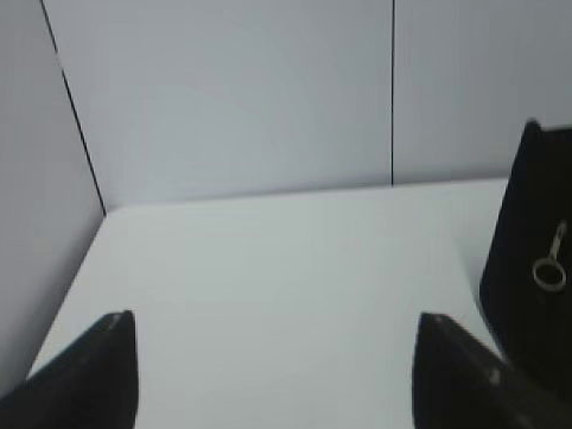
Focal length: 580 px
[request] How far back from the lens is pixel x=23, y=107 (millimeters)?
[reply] About 596 millimeters.
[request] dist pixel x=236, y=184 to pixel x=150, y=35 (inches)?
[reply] About 8.6 inches.
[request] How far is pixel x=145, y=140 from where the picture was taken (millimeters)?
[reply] About 744 millimeters.
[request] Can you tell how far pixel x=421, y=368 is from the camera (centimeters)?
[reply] About 11.3 centimeters.
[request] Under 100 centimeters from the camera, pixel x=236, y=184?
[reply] Yes.
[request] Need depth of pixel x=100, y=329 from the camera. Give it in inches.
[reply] About 4.1 inches.
